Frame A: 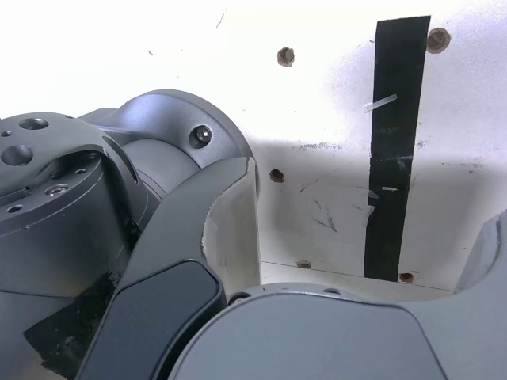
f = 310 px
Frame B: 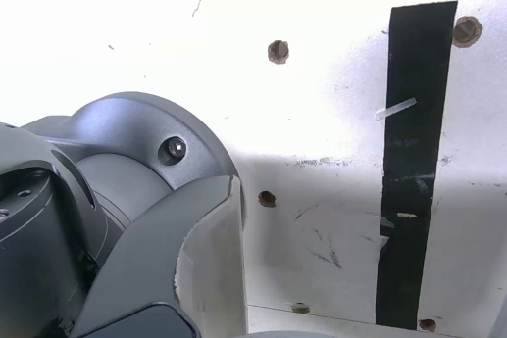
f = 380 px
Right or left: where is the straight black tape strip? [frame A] Right
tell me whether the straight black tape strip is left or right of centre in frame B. Right
